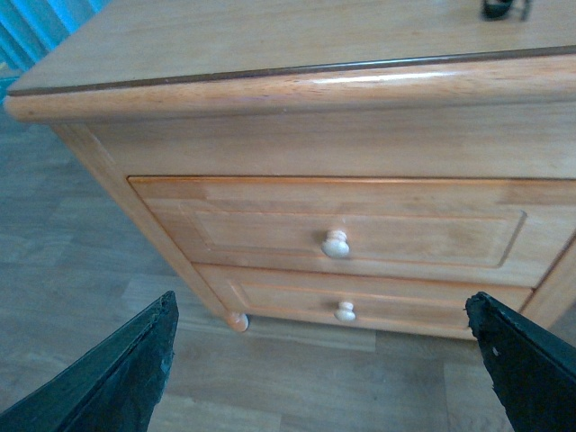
Suppose the image is mirrored so that its left and right trade places. Is the top drawer at pixel [484, 231] then on the right or left side?
Left
If this photo were printed and then turned round through a full circle, which side would the top drawer at pixel [484, 231] be on, left or right?
Right
